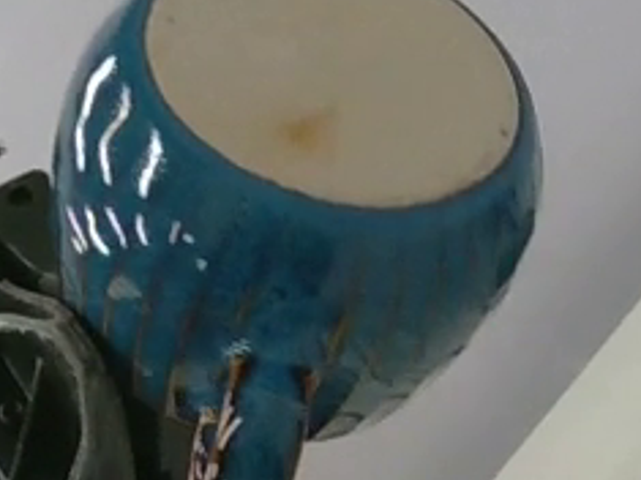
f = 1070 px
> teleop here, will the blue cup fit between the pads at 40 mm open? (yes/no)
No.
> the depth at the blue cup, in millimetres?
164 mm.
